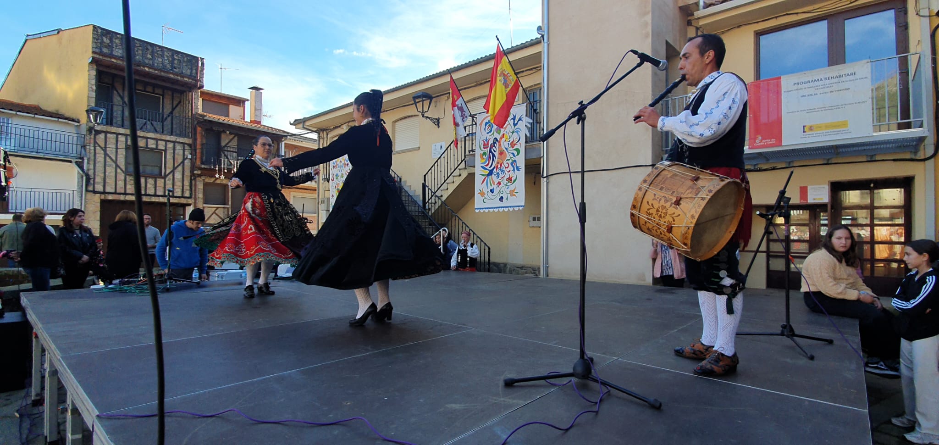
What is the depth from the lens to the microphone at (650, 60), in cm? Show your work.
Edges: (628, 51), (668, 65)
True size across the view: about 22.9 cm
Apparent size = sqrt((668 - 628)^2 + (65 - 51)^2) = 42 px
Focal length: about 440 px
Depth = focal length * true size / apparent size = 440 * 22.9 / 42 = 239.9 cm
